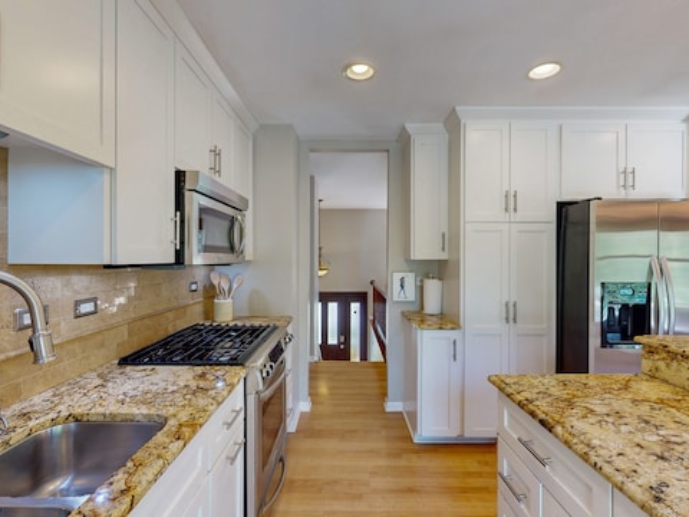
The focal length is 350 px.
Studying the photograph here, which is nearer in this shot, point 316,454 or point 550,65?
point 550,65

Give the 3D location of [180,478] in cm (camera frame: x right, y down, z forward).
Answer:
(-45, 60, 96)

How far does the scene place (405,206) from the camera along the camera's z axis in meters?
3.17

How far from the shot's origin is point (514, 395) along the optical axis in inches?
48.1

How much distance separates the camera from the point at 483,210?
8.51ft

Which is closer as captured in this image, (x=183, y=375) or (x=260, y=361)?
(x=183, y=375)

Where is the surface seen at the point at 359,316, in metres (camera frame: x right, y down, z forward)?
(0.36, 1.39, 8.42)

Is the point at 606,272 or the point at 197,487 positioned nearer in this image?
the point at 197,487

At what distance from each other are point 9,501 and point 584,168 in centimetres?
329

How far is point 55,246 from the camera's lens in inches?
44.8

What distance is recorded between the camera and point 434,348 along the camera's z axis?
8.52ft

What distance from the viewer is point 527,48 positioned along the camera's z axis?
1797 mm

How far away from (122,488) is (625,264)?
2.72 meters

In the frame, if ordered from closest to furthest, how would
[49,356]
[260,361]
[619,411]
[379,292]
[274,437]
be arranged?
[49,356], [619,411], [260,361], [274,437], [379,292]

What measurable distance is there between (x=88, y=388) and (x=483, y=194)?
2.53m

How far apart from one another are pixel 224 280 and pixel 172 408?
1558 mm

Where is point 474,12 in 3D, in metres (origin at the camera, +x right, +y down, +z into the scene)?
(0.56, -1.07, 1.53)

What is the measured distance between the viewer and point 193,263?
161 cm

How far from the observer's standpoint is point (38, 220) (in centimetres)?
114

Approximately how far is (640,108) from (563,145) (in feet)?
1.81

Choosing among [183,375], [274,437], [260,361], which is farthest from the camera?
[274,437]

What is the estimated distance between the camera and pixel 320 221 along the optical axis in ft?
27.1

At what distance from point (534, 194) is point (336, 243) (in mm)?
6015
